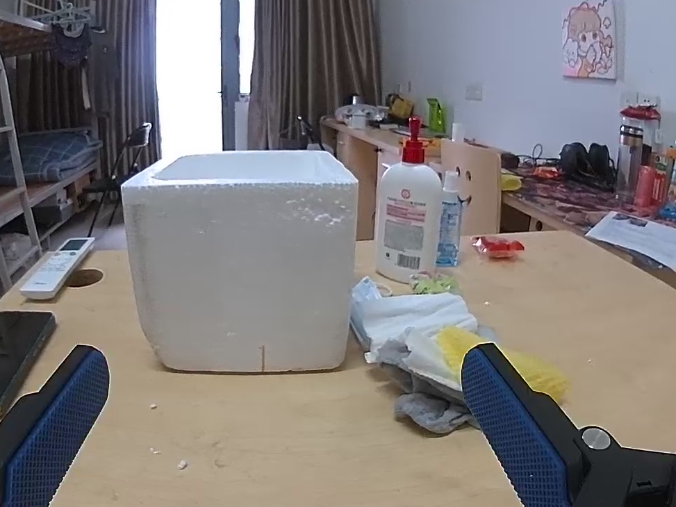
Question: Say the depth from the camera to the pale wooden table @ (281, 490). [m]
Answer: 0.222 meters from the camera.

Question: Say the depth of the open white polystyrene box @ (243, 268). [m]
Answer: 0.306 meters from the camera.

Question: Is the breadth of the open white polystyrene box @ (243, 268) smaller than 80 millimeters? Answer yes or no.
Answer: no

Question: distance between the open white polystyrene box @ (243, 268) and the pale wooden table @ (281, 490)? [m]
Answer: About 0.156 meters, straight-line.

